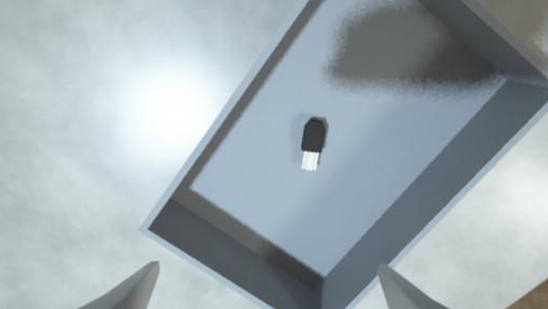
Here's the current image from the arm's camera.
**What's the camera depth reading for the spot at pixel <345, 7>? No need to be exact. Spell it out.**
eleven inches

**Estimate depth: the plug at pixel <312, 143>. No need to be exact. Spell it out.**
twelve inches

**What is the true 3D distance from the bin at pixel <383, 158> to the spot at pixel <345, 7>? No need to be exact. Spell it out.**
five inches

